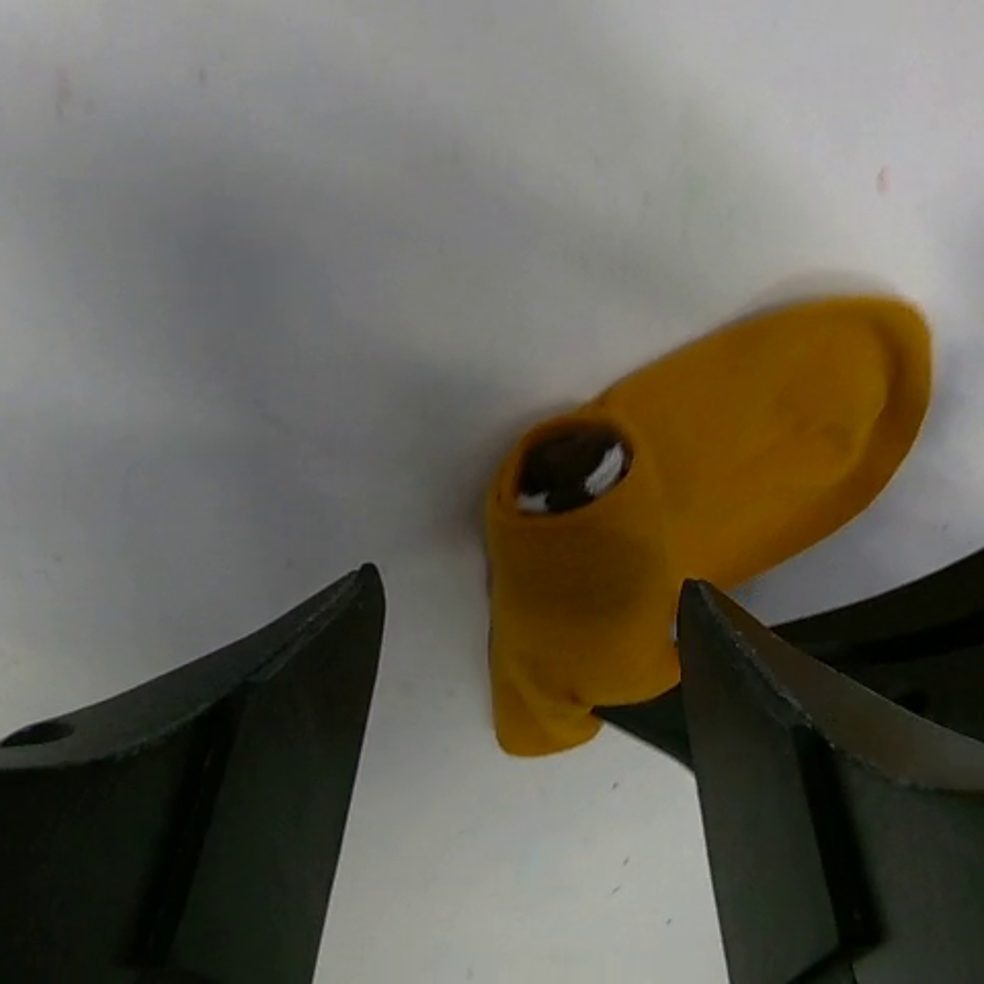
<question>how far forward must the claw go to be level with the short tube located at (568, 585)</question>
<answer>Still 0.7 in.</answer>
